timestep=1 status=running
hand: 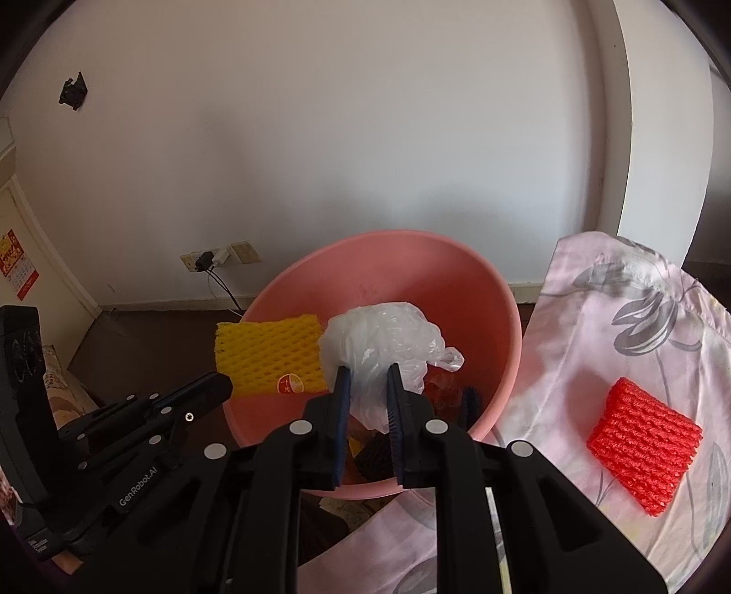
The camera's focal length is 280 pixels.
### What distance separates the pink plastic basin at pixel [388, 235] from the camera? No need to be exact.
0.26 metres.

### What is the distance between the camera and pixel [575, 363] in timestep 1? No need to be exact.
0.15 metres.

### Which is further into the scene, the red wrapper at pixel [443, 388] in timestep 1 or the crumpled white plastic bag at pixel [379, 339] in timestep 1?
The red wrapper.

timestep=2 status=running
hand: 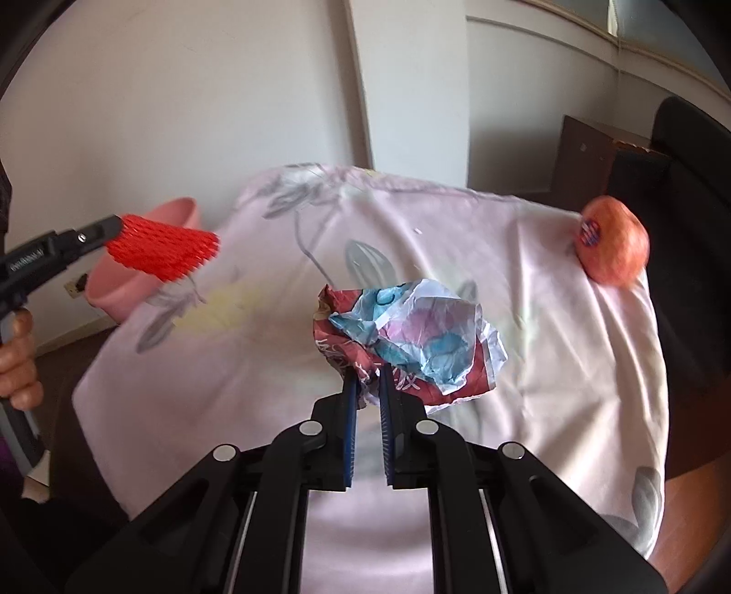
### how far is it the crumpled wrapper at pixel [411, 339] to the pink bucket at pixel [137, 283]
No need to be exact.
0.31 metres.

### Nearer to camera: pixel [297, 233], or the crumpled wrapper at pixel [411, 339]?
The crumpled wrapper at pixel [411, 339].

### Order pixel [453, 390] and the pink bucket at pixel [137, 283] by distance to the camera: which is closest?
Pixel [453, 390].

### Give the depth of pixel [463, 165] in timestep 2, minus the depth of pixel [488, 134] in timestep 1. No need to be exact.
0.25 metres.

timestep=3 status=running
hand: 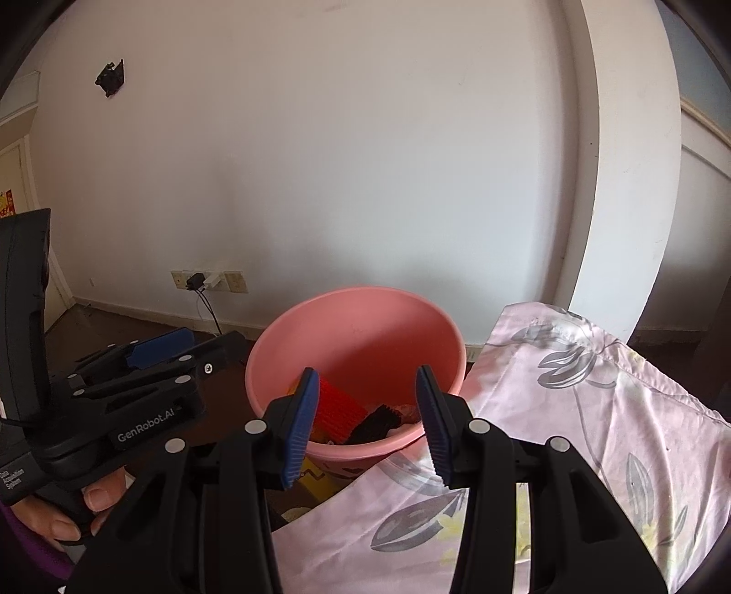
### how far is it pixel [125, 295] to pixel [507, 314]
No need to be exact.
1.97 metres.

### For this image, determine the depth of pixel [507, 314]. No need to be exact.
0.32 metres.

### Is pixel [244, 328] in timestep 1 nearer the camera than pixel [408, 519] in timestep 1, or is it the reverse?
Pixel [408, 519] in timestep 1.

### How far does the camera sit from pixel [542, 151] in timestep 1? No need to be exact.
0.44 metres.

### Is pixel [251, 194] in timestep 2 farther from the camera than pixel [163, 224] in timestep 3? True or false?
False.

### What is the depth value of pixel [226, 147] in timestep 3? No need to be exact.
0.65 metres.

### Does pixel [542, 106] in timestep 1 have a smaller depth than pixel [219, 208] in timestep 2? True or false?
True.

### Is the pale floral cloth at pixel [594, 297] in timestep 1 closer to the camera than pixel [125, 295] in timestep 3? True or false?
True.

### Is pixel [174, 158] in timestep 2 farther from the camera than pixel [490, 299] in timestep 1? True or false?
True.

